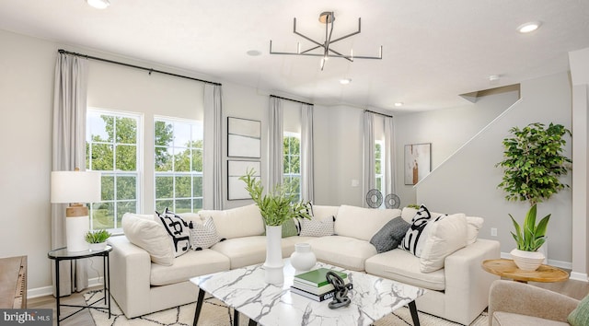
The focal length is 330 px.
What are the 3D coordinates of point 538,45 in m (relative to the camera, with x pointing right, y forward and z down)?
(2.73, 3.65, -1.31)

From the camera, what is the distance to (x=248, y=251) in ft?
11.7

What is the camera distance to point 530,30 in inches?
127

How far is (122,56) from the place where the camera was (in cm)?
401

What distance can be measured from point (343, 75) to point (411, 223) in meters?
2.44

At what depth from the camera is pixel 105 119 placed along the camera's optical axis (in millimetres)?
3992

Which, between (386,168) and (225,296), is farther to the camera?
(386,168)

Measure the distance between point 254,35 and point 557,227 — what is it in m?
4.75

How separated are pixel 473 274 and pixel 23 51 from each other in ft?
15.9

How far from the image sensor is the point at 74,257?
2793 millimetres

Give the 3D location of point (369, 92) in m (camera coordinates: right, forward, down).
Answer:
(1.35, 5.87, -1.27)

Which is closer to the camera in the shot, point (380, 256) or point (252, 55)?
point (380, 256)

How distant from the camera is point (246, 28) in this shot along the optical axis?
3219 mm

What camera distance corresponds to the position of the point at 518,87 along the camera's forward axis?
587cm

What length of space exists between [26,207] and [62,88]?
1.30m

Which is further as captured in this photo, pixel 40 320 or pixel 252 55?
pixel 252 55

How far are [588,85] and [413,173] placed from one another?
164 inches

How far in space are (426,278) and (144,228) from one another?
2.55 m

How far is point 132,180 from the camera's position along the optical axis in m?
4.17

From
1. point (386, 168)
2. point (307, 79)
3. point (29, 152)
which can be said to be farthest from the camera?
point (386, 168)

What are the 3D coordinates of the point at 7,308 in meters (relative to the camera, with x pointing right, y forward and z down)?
(-1.32, 1.50, 0.67)

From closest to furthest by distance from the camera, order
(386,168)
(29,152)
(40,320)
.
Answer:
(40,320) → (29,152) → (386,168)

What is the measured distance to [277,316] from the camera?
186 cm
